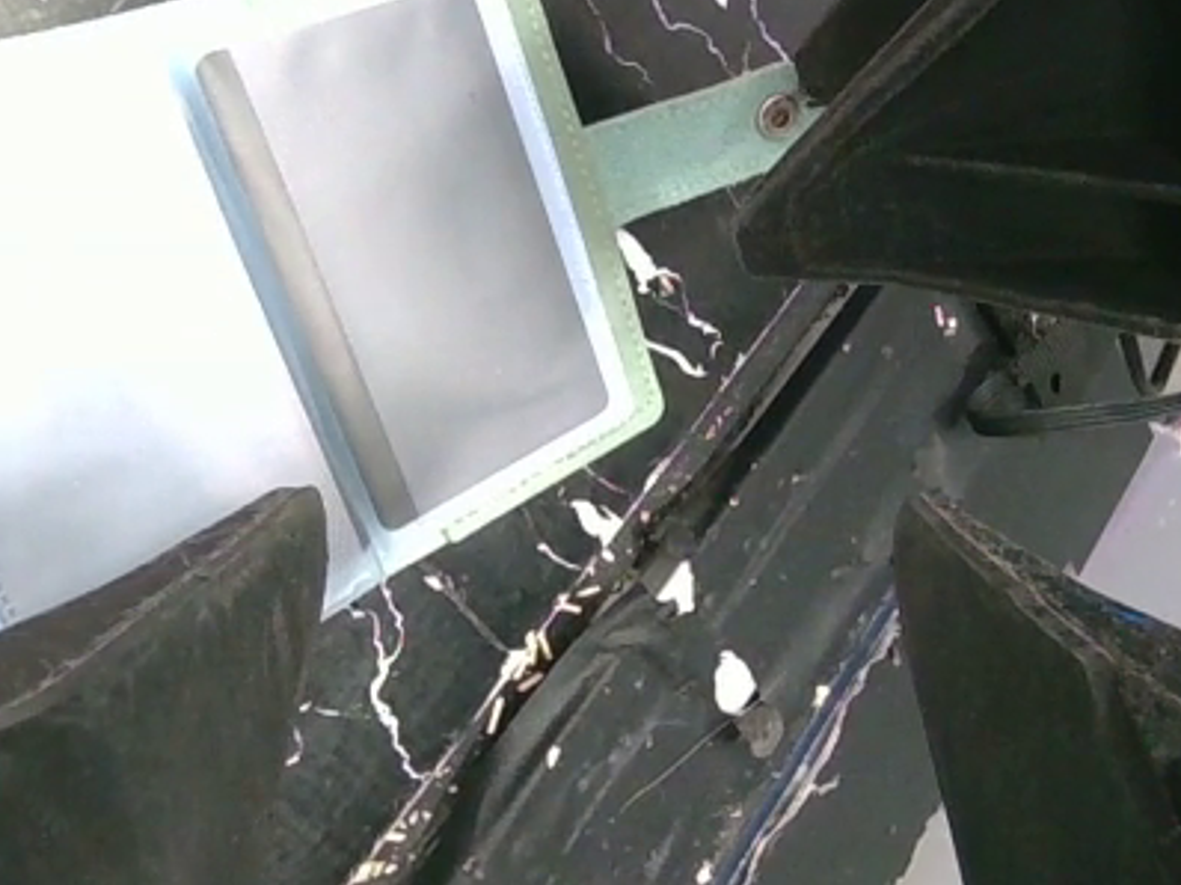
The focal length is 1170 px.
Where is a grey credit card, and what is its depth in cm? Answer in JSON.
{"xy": [369, 135], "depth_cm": 20.0}
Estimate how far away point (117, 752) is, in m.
0.088
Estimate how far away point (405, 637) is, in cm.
21.7
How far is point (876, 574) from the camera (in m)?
0.306
